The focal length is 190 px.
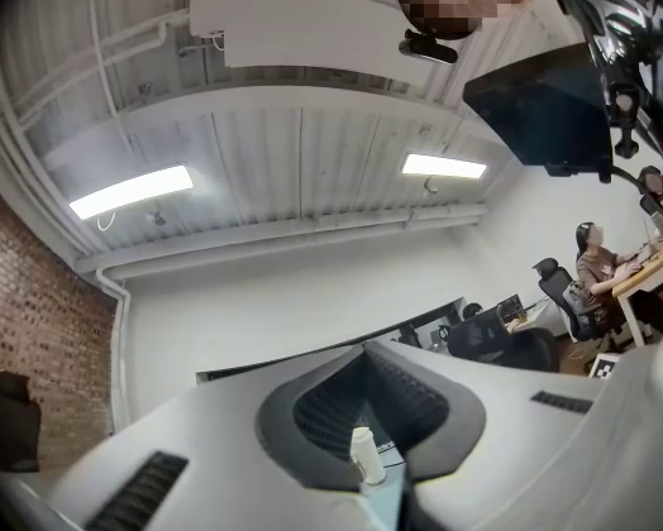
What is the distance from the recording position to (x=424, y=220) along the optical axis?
2165mm

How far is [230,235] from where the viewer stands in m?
1.646

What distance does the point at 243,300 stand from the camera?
1987 mm

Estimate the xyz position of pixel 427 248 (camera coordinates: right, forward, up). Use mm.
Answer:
(1417, 2621, 244)

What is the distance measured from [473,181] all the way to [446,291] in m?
1.712

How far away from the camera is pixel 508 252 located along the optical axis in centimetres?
201.5

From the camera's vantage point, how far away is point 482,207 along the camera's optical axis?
7.271 feet

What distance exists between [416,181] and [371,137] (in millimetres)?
973

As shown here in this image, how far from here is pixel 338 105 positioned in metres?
1.017

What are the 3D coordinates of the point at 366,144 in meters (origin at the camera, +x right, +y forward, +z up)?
(0.320, 1.614, 1.166)

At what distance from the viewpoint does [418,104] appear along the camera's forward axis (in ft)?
3.500

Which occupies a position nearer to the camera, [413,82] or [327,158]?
[413,82]

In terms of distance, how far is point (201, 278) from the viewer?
2.032m

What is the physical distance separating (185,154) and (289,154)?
893 millimetres

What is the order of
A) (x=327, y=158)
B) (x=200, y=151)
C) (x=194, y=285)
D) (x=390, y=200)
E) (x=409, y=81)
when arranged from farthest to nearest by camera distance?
(x=390, y=200)
(x=194, y=285)
(x=327, y=158)
(x=200, y=151)
(x=409, y=81)

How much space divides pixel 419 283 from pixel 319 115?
2179 millimetres

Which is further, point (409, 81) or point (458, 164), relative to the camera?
point (458, 164)

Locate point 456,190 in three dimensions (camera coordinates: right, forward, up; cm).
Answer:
(185.3, 237.7, 111.8)

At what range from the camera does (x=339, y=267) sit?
7.648ft

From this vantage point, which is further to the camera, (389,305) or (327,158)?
(389,305)

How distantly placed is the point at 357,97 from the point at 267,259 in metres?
1.897

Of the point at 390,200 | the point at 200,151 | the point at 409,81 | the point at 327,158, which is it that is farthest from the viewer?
the point at 390,200

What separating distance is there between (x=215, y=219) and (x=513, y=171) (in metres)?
3.786
